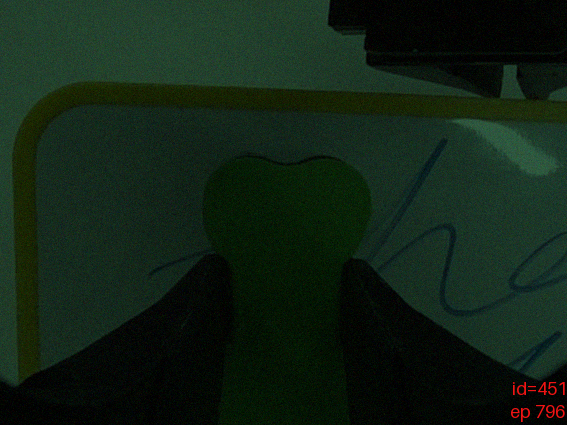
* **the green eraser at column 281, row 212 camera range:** 13.7 centimeters
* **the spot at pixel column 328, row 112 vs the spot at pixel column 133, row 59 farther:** the spot at pixel column 133, row 59
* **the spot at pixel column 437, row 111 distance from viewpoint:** 14.9 centimeters
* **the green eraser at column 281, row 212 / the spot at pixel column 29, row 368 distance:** 8.4 centimeters
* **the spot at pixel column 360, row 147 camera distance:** 15.0 centimeters
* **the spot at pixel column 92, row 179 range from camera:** 15.2 centimeters
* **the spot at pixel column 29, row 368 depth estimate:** 16.2 centimeters
